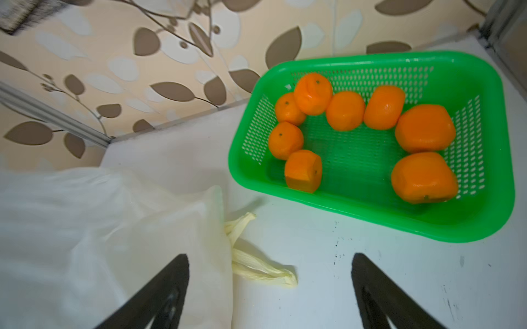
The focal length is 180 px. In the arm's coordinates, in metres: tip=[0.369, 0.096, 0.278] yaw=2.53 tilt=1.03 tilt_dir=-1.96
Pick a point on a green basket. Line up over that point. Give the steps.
Green basket: pixel (367, 211)
Going straight down, the gripper lands at: (323, 273)
Offset right in the image ≈ 0.074 m
Offset up in the image ≈ 0.063 m
Image right, in the arm's axes = (cos(yaw), sin(yaw)) = (cos(2.53), sin(2.53)) = (-0.819, 0.574)
Image up, in the arm's axes = (-sin(yaw), cos(yaw)) = (-0.574, -0.819)
Move = offset right × image right + offset up × image up = 0.074 × (-0.819, 0.574) + 0.063 × (-0.574, -0.819) = (-0.097, -0.009) m
New position = tip + move = (0.369, 0.096) + (-0.097, -0.009) = (0.272, 0.087) m
Distance to move = √((-0.097)² + (-0.009)²) = 0.097 m
Lined up before the move (within 0.02 m)? 0.097 ≥ 0.02, so no
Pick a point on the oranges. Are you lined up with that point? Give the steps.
Oranges: pixel (344, 111)
Going straight down, the gripper lands at: (323, 273)
Offset right in the image ≈ 0.082 m
Offset up in the image ≈ 0.248 m
Image right, in the arm's axes = (cos(yaw), sin(yaw)) = (cos(2.53), sin(2.53)) = (-0.819, 0.574)
Image up, in the arm's axes = (-sin(yaw), cos(yaw)) = (-0.574, -0.819)
Move = offset right × image right + offset up × image up = 0.082 × (-0.819, 0.574) + 0.248 × (-0.574, -0.819) = (-0.210, -0.156) m
New position = tip + move = (0.369, 0.096) + (-0.210, -0.156) = (0.159, -0.060) m
Distance to move = √((-0.210)² + (-0.156)²) = 0.262 m
Lined up (within 0.02 m)? 0.262 ≥ 0.02, so no
